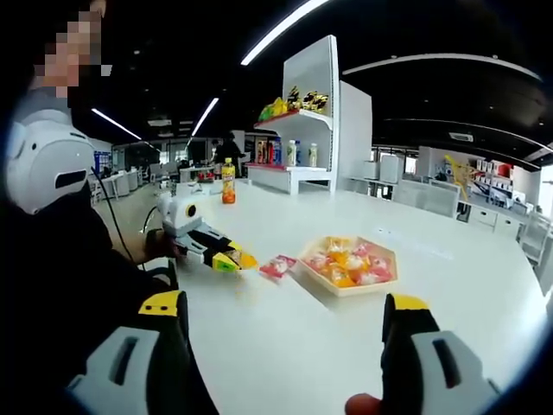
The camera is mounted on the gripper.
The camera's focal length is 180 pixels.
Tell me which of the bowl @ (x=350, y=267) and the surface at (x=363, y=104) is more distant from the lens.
That would be the surface at (x=363, y=104).
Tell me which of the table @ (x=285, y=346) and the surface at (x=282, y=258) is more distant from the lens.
That would be the surface at (x=282, y=258).
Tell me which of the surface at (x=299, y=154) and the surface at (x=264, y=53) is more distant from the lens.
That would be the surface at (x=264, y=53).
